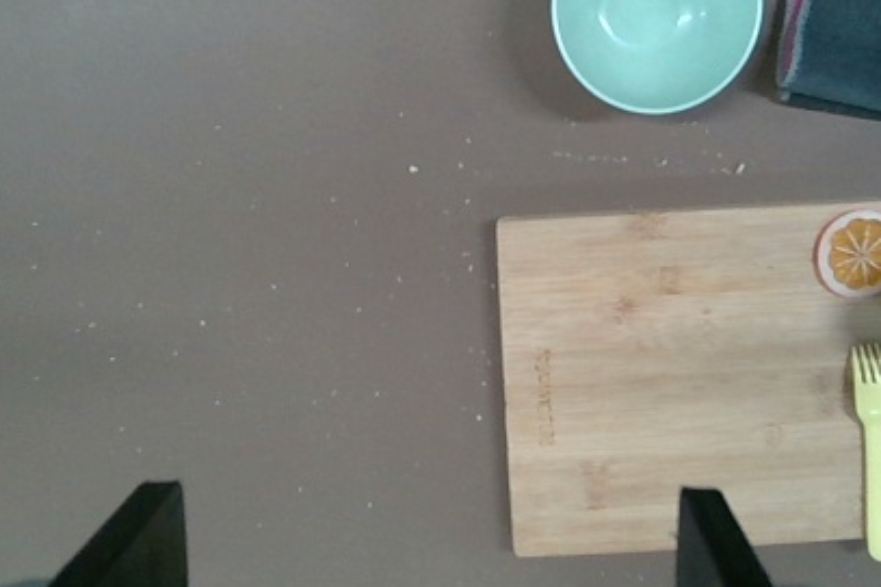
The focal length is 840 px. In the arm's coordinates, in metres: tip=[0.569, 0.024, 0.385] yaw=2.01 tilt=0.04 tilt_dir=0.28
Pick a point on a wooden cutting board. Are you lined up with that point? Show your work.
Wooden cutting board: at (678, 341)
Spot straight below the gripper: (475, 205)
Gap right in the image ~ 0.131 m
Gap up in the image ~ -0.089 m
Image right, in the arm's axes = (cos(yaw), sin(yaw)) = (cos(2.01), sin(2.01)) = (-0.425, 0.905)
Image up, in the arm's axes = (-sin(yaw), cos(yaw)) = (-0.905, -0.425)
Move = gap right * image right + gap up * image up = 0.131 * (-0.425, 0.905) + (-0.089) * (-0.905, -0.425) = (0.025, 0.156) m
Target = tip + move = (0.569, 0.024) + (0.025, 0.156) = (0.594, 0.180) m
Distance to move = sqrt(0.025**2 + 0.156**2) = 0.158 m
Lined up (within 0.02 m)? 0.158 >= 0.02, so no
